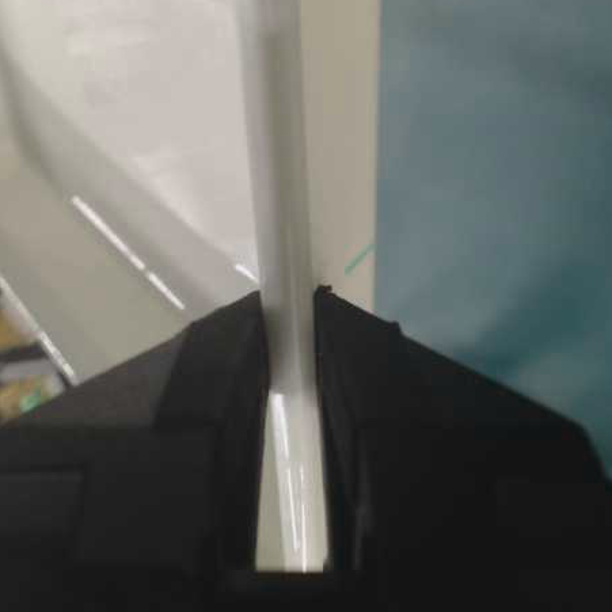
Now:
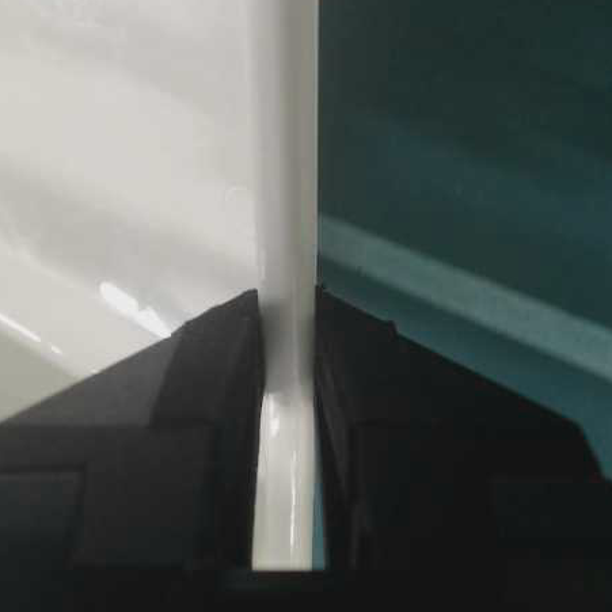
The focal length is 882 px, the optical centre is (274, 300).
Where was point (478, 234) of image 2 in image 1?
out of view
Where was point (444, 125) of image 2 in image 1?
out of view
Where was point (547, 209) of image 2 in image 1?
out of view
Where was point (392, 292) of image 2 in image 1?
out of view
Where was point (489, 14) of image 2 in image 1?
out of view
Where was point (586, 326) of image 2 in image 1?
out of view
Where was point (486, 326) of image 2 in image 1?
out of view
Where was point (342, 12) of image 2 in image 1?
out of view
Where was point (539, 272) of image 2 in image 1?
out of view
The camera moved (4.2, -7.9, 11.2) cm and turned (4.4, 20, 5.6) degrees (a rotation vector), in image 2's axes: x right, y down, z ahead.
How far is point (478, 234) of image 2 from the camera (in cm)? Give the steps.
Match in image 1: out of view, so can't triangulate
Depth by eye ≈ 19.6 cm
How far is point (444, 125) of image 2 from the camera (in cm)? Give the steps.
Match in image 1: out of view, so can't triangulate
Depth by eye ≈ 18.9 cm
